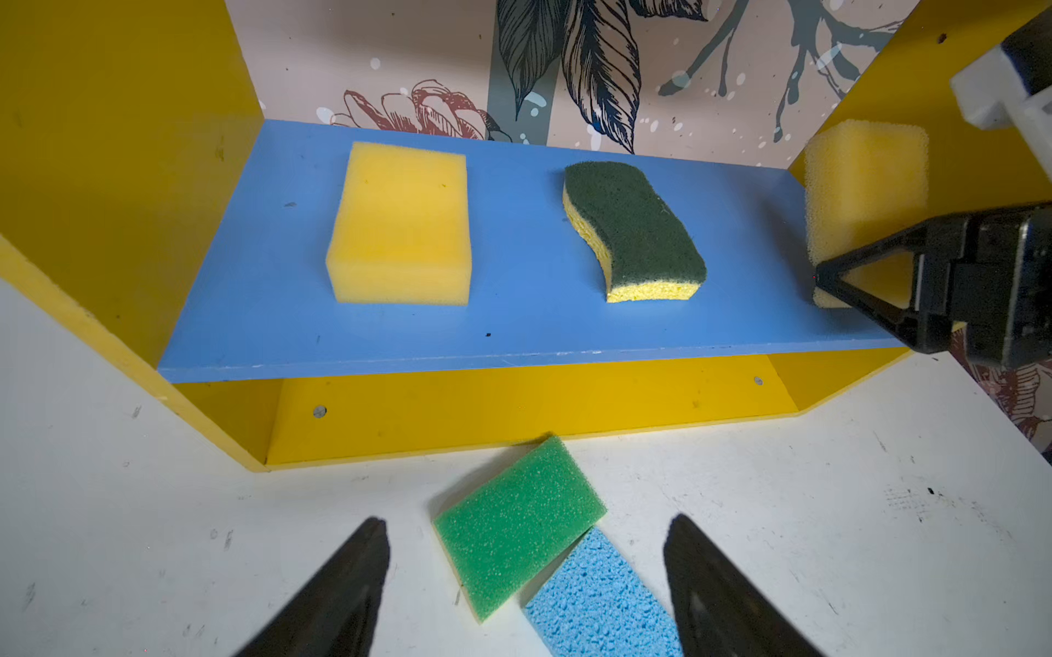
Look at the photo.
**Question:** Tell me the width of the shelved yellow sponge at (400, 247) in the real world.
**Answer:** 6.9 cm

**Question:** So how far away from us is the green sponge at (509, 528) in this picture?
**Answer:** 26.6 cm

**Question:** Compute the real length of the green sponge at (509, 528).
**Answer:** 11.2 cm

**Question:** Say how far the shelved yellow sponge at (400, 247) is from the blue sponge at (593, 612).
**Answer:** 25.5 cm

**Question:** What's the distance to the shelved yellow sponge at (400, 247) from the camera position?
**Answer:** 19.1 cm

